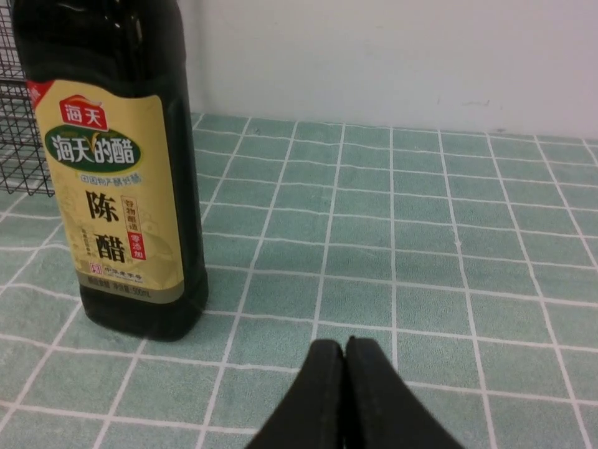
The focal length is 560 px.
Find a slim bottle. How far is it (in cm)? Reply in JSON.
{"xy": [102, 53], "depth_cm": 22.1}
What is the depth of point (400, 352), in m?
0.324
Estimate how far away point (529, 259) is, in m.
0.397
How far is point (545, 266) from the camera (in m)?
0.392
